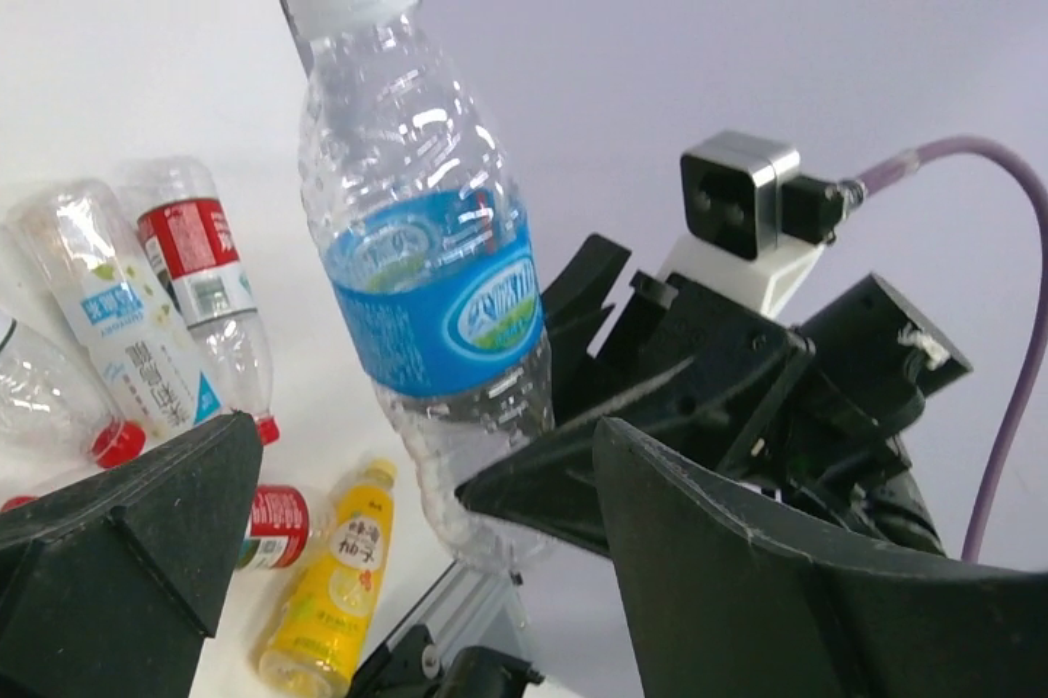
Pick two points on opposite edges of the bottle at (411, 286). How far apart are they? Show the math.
Physical size: about 6.2 cm
Edges: (341, 312), (530, 244)
Apparent size = sqrt((530 - 341)^2 + (312 - 244)^2) = 201 px
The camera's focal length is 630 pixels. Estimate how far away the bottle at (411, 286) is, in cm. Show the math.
Distance from the camera = focal length * physical size / apparent size = 630 * 6.2 / 201 = 19.4 cm
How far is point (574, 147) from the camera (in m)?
0.647
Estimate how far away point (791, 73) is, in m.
0.545
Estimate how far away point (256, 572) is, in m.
0.494
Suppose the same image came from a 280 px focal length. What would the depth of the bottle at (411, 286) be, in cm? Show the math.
Distance from the camera = focal length * physical size / apparent size = 280 * 6.2 / 201 = 8.6 cm
